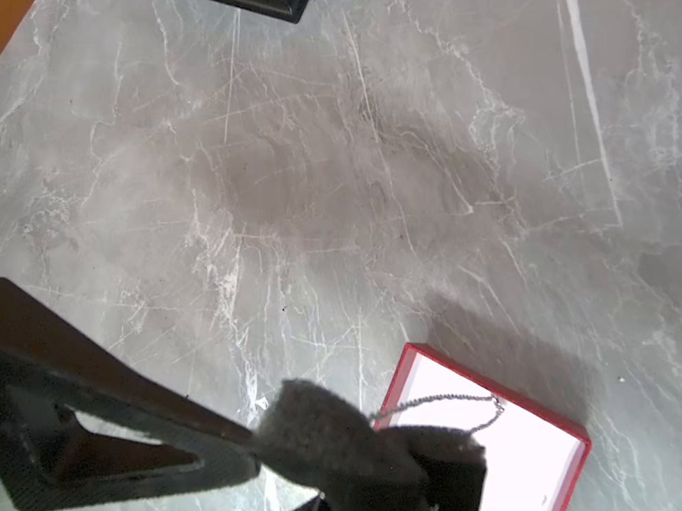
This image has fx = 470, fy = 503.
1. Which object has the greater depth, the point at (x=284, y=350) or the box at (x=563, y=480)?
the point at (x=284, y=350)
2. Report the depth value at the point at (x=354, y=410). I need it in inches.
3.2 inches
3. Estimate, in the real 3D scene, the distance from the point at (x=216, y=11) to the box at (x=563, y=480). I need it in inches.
13.5 inches
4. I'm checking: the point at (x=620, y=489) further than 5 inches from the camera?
yes
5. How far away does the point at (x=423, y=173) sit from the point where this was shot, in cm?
25.2 centimeters
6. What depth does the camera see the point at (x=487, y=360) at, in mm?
223 millimeters
